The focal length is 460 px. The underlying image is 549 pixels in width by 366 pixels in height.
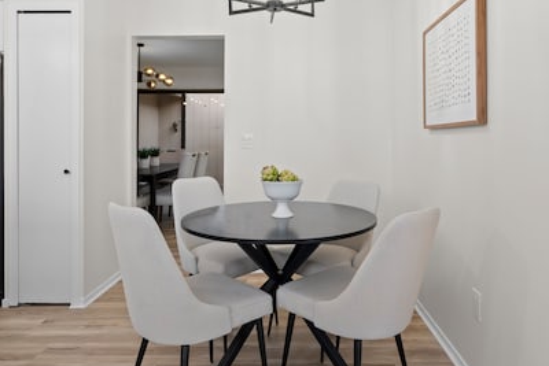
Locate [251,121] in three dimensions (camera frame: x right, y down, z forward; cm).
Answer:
(-19, -54, 392)

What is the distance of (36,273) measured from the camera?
3.30 meters

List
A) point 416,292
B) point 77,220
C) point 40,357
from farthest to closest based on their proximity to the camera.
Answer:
point 77,220 → point 40,357 → point 416,292

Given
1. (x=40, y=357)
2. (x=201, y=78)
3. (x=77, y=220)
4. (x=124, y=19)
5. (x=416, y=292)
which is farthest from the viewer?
(x=201, y=78)

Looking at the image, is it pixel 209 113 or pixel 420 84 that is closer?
pixel 420 84

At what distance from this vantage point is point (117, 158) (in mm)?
3857

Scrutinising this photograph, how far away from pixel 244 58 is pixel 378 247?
2653 mm

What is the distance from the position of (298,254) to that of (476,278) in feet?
2.73

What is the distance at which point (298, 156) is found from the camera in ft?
12.9

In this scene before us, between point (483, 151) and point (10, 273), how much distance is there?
10.2ft

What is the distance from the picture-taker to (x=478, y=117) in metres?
1.94

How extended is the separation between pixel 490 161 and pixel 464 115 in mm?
318

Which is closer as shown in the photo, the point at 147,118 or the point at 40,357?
the point at 40,357

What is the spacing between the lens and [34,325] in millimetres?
2988

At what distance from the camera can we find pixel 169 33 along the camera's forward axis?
12.8 feet

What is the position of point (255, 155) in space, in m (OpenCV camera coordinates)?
(-0.15, -0.24, 3.95)

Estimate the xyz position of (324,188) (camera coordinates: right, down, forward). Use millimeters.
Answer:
(443, 41, 3939)

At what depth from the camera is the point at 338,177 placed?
3.94 meters

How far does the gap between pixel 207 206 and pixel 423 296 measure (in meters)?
1.53

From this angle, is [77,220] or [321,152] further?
[321,152]

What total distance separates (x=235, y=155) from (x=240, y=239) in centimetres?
218

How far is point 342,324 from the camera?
1.78 meters

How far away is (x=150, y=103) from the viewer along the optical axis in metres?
8.78
